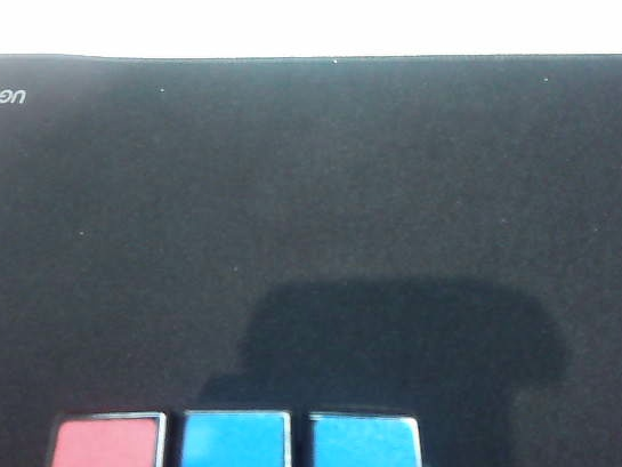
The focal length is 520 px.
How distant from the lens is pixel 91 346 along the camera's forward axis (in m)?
0.16

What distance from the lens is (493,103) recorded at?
0.17 m

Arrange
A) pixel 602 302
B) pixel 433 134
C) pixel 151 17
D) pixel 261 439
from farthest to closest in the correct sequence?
1. pixel 151 17
2. pixel 433 134
3. pixel 602 302
4. pixel 261 439

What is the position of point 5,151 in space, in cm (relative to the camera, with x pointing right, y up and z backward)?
(-11.8, 3.2, -20.0)

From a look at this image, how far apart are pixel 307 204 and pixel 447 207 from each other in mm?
43

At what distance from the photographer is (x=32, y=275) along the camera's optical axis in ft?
0.57

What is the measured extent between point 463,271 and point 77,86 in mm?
164

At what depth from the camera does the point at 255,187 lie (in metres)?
0.17

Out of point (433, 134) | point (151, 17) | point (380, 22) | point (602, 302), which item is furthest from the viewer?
point (151, 17)

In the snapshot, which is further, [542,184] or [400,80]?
[400,80]

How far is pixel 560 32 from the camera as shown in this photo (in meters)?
0.18

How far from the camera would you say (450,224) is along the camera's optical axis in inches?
6.07

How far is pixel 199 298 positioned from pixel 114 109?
88mm

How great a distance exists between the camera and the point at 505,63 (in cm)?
17.4

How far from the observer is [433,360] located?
13.9 centimetres

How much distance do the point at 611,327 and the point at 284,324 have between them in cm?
8.6

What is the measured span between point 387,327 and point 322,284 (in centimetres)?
2.3

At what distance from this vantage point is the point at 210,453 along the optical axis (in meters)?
0.08

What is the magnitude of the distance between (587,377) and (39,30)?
24.8cm

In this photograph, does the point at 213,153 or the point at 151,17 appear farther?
the point at 151,17

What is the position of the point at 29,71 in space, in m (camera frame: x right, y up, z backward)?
(-0.117, 0.067, -0.216)

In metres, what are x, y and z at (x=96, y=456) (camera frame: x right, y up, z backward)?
(-0.033, -0.034, -0.078)
